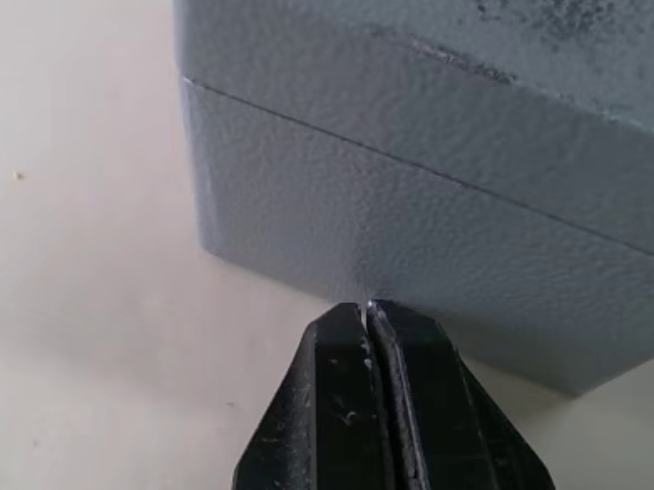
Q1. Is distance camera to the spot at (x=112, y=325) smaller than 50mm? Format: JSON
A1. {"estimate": false}

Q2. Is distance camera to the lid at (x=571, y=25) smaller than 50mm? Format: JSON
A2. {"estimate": false}

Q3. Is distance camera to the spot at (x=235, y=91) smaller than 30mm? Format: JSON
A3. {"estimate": false}

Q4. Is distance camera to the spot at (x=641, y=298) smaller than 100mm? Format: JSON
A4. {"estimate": true}

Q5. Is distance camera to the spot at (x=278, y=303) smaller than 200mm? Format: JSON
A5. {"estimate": true}

